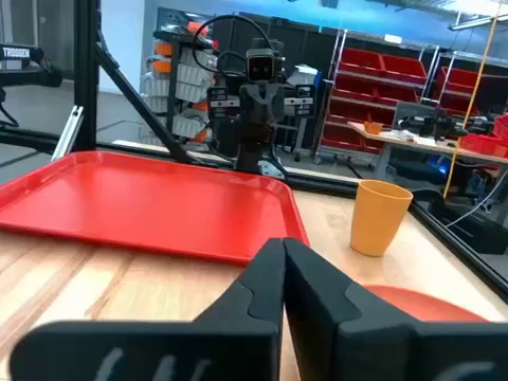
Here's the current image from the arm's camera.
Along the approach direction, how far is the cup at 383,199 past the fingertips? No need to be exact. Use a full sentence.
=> The approach depth from the fingertips to the cup at 383,199 is about 14 inches.
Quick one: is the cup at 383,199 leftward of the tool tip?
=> nope
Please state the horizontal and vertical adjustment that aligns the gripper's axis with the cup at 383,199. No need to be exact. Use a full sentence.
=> To center the cup at 383,199 on the tool axis, the gripper moves 7 inches to the right and 5 inches down.
